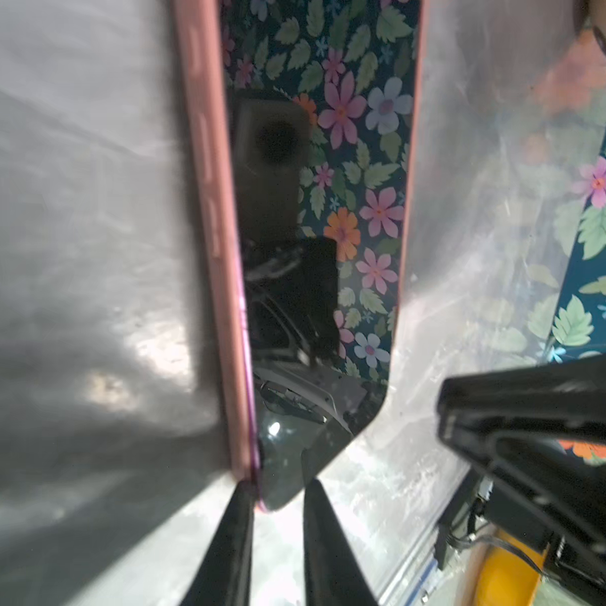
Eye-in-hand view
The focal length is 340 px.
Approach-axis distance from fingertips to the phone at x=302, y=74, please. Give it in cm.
5.3cm
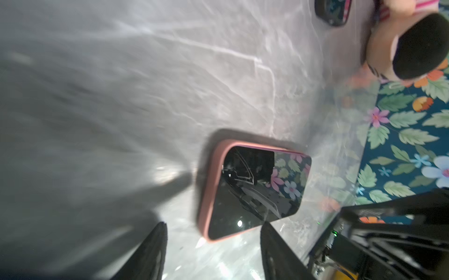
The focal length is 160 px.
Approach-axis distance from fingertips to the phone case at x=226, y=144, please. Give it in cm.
3.5cm
